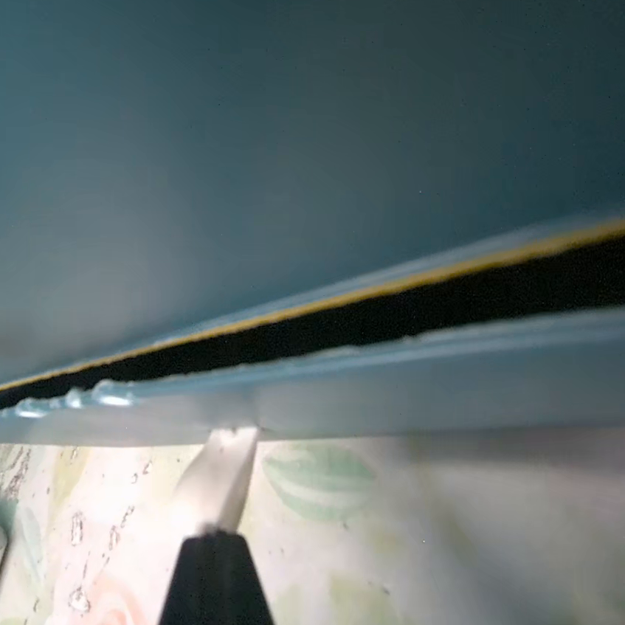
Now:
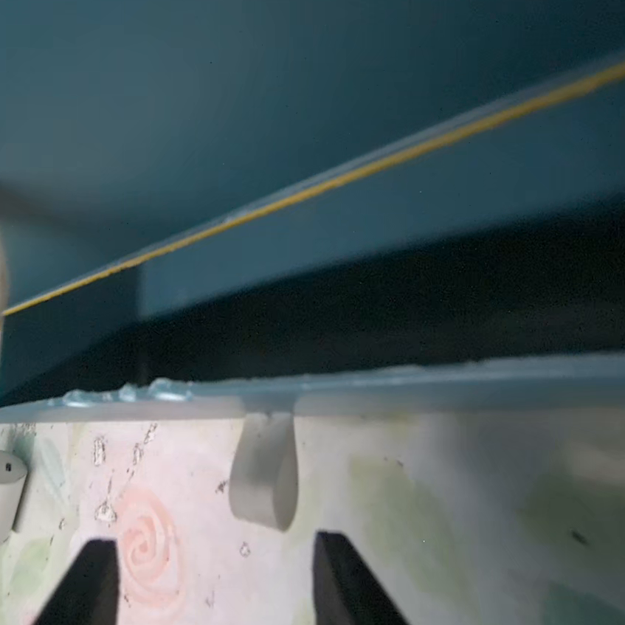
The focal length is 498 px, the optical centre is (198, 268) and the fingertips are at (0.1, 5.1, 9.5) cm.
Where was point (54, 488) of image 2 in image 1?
[32, 564]
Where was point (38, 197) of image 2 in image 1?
out of view
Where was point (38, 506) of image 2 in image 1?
[15, 582]
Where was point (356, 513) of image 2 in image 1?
out of view
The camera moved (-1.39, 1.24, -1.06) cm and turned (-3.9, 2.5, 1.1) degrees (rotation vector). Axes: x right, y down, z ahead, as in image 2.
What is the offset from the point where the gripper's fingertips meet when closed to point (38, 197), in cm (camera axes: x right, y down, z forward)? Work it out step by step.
In image 1: out of view, so can't triangulate
Estimated depth ≈ 7.5 cm
Right of the camera = (x - centre x) · depth / focal length = (38 - 198) · 7.5 / 498 = -2.4 cm
Down from the camera = (y - centre y) · depth / focal length = (197 - 268) · 7.5 / 498 = -1.1 cm
Offset = (right, down, depth) - fingertips = (-2.4, -1.1, 7.5) - (0.1, 5.1, 9.5) = (-2.5, -6.2, -2.0) cm
If I closed now, would that point be between the fingertips? no
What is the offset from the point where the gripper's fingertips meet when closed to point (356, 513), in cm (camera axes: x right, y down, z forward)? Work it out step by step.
In image 1: out of view, so can't triangulate
Estimated depth ≈ 13.7 cm
Right of the camera ≈ 4.3 cm
Down from the camera ≈ 6.3 cm
Offset = (right, down, depth) - fingertips = (4.3, 6.3, 13.7) - (0.1, 5.1, 9.5) = (4.2, 1.2, 4.2) cm
If I closed now, would that point be between the fingertips? no
